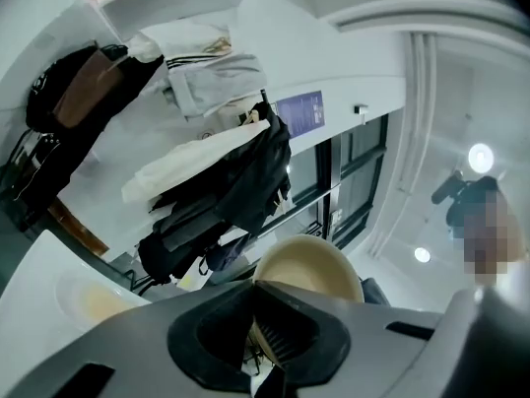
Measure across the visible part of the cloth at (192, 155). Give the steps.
True size ≈ 11.0 cm
Endpoints: (186, 144), (201, 171)
Size in pixels = √((201 - 186)² + (171 - 144)²) = 31 px
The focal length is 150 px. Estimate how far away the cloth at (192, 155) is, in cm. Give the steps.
Distance = focal length × true size / size in pixels = 150 × 11.0 / 31 = 53.2 cm
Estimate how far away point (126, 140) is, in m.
0.635
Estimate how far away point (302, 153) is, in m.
1.701
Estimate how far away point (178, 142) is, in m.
0.775
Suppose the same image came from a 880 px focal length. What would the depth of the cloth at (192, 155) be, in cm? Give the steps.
Distance = focal length × true size / size in pixels = 880 × 11.0 / 31 = 312.3 cm
